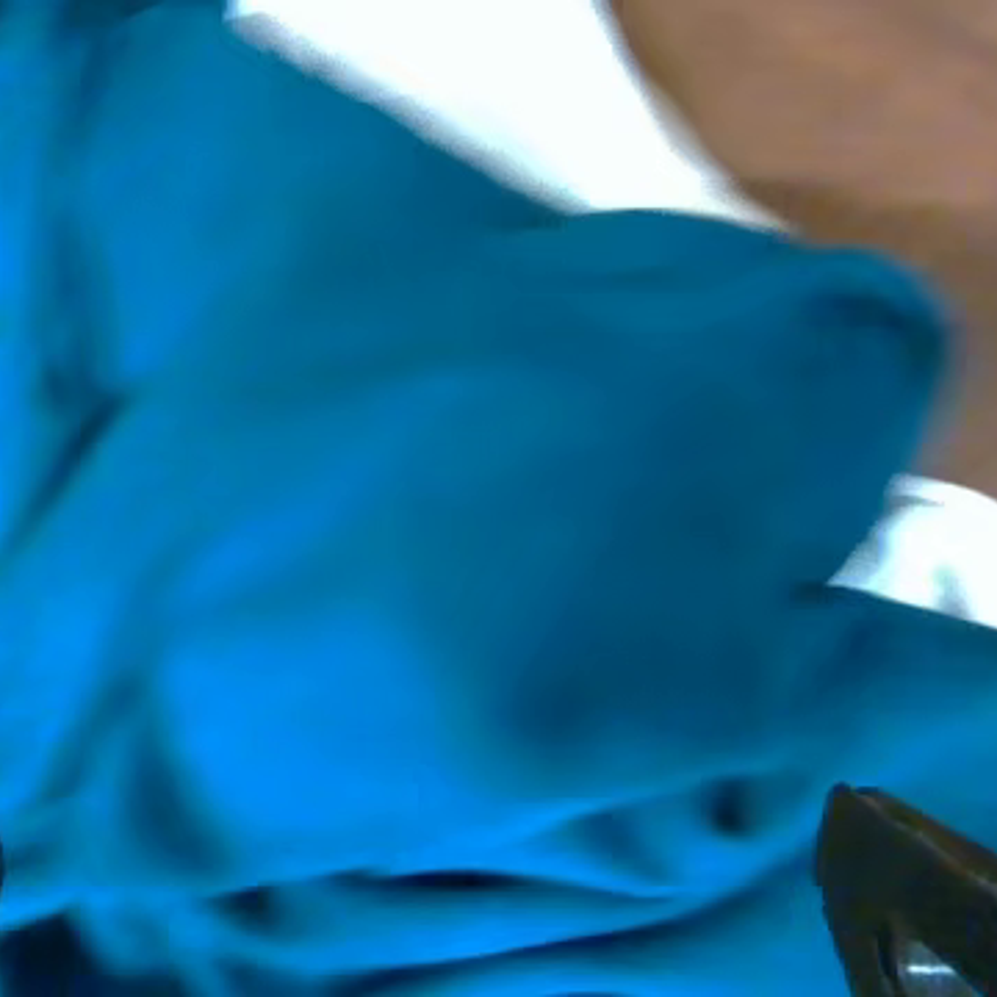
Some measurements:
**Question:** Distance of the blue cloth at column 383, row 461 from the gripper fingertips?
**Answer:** 0.126m

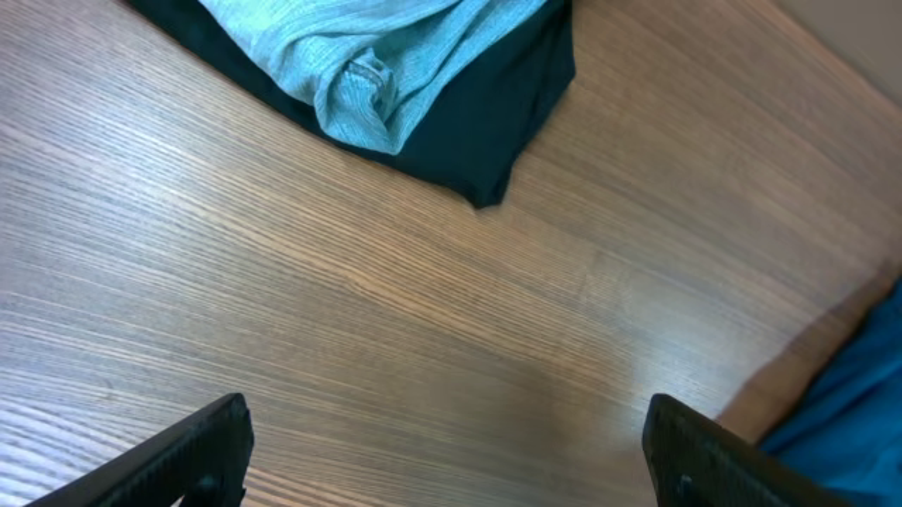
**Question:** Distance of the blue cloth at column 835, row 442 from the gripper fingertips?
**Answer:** 0.431m

